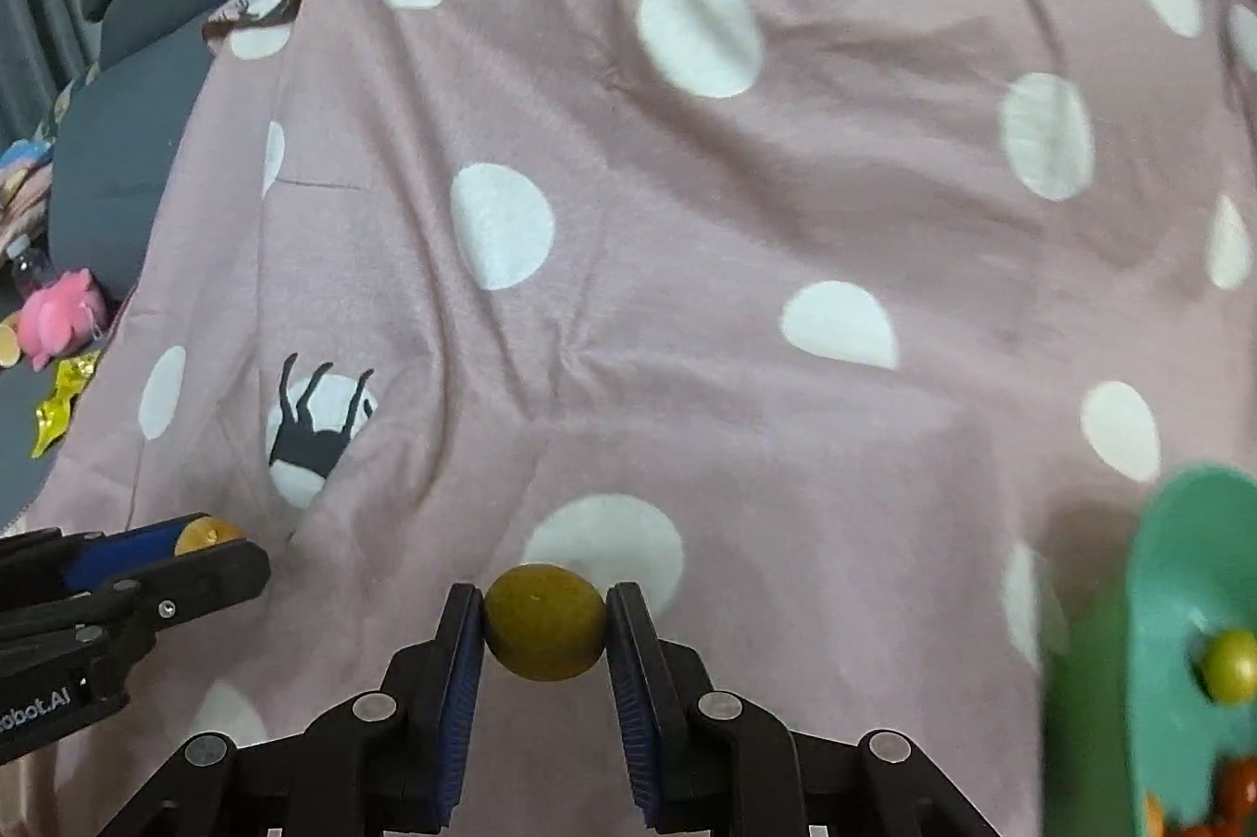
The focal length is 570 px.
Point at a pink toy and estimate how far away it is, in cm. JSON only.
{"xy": [62, 317], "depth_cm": 48.2}
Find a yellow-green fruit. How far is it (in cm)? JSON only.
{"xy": [545, 618], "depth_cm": 11.0}
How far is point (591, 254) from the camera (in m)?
0.291
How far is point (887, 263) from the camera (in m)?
0.261
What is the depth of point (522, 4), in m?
0.253
